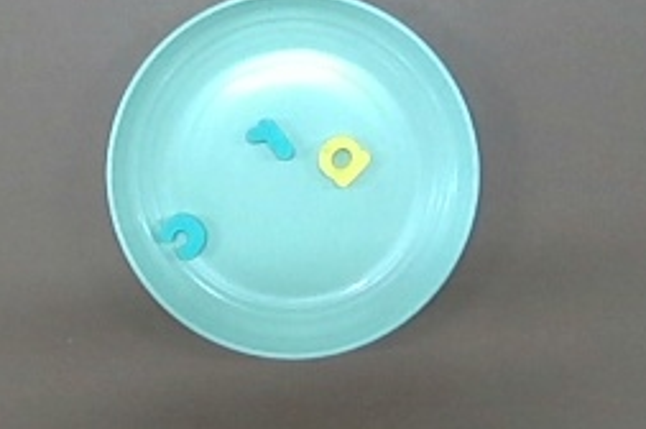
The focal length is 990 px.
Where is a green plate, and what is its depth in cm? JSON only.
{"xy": [294, 149], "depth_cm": 53.9}
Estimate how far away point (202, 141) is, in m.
0.541
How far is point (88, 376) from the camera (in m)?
0.562
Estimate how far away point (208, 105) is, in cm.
53.9
